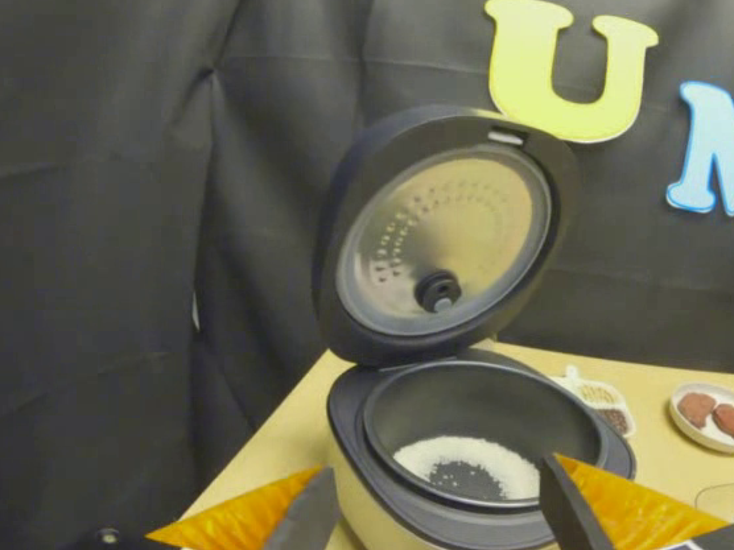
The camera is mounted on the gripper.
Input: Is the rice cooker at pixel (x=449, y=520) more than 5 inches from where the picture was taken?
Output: Yes.
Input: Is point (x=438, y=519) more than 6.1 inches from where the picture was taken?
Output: Yes.
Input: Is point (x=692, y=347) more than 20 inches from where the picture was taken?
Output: Yes.
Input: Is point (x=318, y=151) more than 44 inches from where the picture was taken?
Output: No.
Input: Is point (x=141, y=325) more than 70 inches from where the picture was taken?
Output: No.
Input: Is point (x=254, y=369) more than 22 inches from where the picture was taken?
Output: Yes.
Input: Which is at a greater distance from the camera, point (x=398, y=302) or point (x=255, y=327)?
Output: Point (x=255, y=327).
